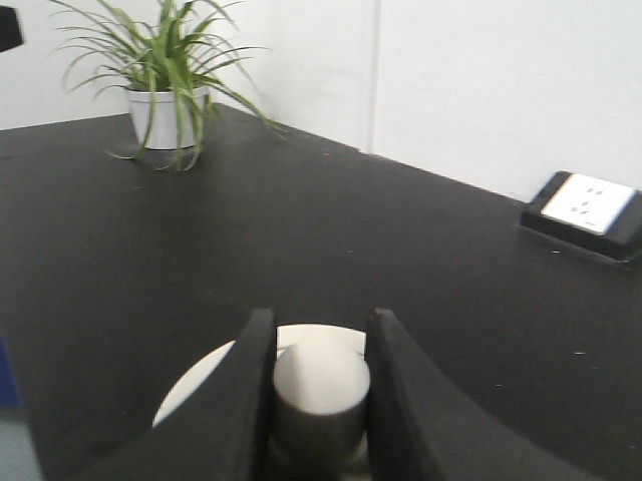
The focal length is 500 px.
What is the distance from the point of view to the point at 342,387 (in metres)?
0.107

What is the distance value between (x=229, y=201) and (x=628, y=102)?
606mm

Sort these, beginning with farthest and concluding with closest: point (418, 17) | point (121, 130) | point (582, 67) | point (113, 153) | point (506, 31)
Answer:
point (121, 130)
point (113, 153)
point (418, 17)
point (506, 31)
point (582, 67)

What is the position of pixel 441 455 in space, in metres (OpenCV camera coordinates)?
(0.016, 0.030, 0.063)

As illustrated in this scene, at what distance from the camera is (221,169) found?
0.984m

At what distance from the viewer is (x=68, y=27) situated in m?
1.312

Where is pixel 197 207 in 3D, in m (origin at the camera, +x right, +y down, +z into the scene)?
(-0.199, -0.025, 0.808)

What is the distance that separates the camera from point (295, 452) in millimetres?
103

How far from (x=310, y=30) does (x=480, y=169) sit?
550 millimetres

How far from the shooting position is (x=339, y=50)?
109.7 cm

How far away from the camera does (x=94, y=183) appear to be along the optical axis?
0.912 meters

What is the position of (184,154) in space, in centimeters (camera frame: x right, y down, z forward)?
(-29.1, -14.9, 107.0)

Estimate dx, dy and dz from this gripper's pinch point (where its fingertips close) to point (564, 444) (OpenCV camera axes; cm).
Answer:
(18.8, 14.0, 25.5)

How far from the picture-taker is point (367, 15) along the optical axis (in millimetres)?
1004

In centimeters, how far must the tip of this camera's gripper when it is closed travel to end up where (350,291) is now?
45.9

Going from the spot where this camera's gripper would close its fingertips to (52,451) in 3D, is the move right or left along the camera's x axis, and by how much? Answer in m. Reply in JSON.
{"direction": "left", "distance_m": 0.200}

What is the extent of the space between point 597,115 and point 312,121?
692mm

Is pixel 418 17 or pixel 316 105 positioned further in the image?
pixel 316 105

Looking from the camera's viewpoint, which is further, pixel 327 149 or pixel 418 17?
pixel 327 149

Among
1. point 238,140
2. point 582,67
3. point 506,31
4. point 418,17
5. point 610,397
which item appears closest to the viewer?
point 610,397

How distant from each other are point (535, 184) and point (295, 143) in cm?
55.6

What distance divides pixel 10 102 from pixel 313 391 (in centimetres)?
147.5

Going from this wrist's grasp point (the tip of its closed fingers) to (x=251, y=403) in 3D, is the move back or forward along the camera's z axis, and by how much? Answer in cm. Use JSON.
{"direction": "back", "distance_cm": 4.2}

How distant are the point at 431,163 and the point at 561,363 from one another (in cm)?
56.8

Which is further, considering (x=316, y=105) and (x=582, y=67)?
(x=316, y=105)

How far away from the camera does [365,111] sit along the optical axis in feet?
3.547

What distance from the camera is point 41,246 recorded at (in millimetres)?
689
